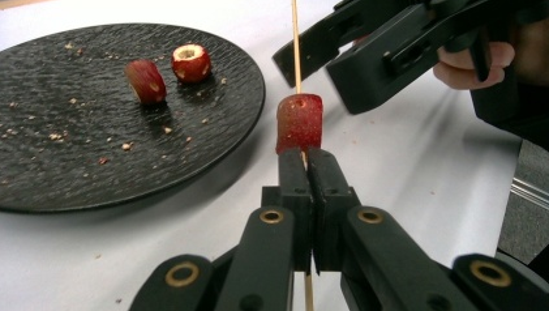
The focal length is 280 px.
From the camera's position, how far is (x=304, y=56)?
6.77 inches

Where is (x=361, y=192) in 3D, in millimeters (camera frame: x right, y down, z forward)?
(55, 23, 178)

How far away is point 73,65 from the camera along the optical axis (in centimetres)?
22.6

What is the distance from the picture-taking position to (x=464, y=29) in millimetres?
102

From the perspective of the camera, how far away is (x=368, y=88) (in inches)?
4.22

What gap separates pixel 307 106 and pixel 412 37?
5.0cm

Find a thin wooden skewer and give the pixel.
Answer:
(295, 38)

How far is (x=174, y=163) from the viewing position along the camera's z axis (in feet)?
0.524

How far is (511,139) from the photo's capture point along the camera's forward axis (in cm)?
22.6

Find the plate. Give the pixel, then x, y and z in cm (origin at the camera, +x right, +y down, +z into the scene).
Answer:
(77, 161), at (-11.4, 0.3, 16.2)

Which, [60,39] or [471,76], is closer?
[471,76]

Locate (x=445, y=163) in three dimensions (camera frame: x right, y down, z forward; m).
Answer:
(0.122, 0.006, 0.201)

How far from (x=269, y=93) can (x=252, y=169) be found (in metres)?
0.088

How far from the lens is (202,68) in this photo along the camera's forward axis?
0.722ft

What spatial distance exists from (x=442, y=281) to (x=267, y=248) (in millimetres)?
33

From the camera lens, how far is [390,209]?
0.557 feet

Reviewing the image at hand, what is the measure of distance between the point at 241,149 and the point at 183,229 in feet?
0.222

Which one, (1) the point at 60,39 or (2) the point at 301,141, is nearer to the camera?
(2) the point at 301,141
